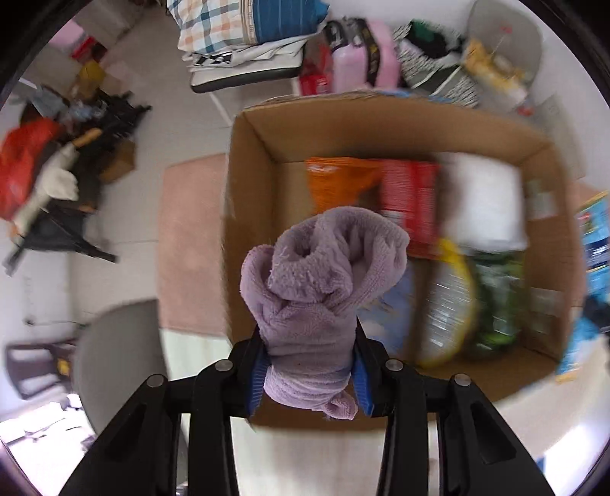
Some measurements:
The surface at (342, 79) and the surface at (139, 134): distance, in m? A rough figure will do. Roughly 1.37 metres
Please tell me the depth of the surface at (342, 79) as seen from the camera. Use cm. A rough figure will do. Roughly 59 centimetres
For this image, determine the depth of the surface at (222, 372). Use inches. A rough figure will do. Roughly 3 inches
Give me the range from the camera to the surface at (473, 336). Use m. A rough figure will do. Roughly 0.19 metres
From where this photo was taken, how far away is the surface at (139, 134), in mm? Roughly 1106 millimetres
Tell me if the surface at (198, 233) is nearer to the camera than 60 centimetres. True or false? True
